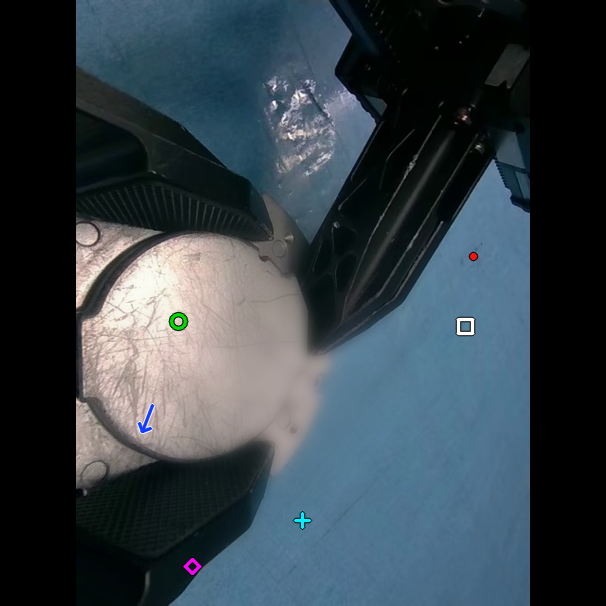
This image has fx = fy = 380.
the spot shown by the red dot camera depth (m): 0.24
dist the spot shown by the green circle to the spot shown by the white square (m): 0.19
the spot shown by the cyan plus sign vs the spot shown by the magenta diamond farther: spot shown by the cyan plus sign
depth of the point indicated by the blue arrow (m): 0.08
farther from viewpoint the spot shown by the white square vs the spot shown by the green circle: spot shown by the white square
